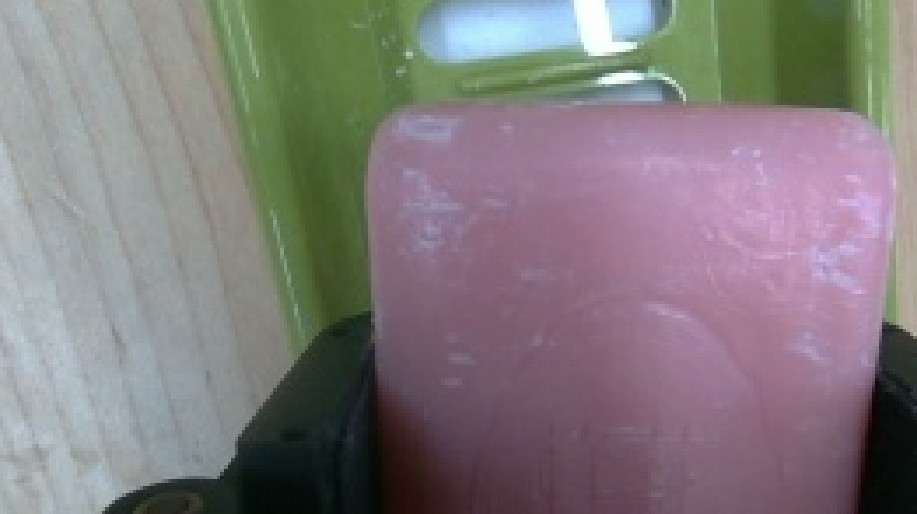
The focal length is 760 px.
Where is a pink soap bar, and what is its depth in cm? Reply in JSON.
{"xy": [631, 250], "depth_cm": 6.9}
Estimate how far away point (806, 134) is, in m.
0.07
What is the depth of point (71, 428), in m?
0.14
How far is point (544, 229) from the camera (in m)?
0.07
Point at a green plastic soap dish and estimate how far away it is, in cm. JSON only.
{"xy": [379, 19], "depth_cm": 12.6}
